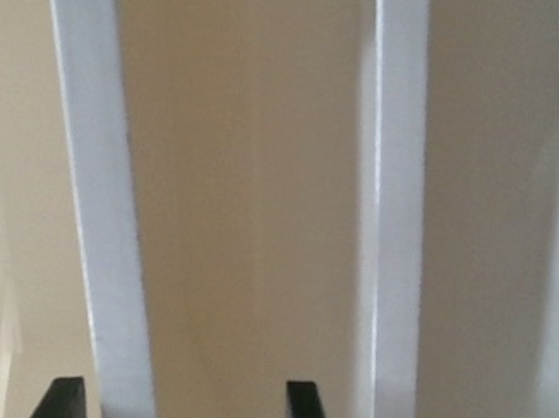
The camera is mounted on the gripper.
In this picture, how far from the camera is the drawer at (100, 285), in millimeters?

132 millimeters.

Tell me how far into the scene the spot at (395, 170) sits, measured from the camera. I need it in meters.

0.156 meters.

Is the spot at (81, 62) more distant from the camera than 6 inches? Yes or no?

No.

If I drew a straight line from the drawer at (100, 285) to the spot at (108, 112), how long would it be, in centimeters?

3.5 centimeters.

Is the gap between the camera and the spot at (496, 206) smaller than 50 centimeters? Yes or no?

Yes.

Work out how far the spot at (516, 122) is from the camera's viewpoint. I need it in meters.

0.200 meters.

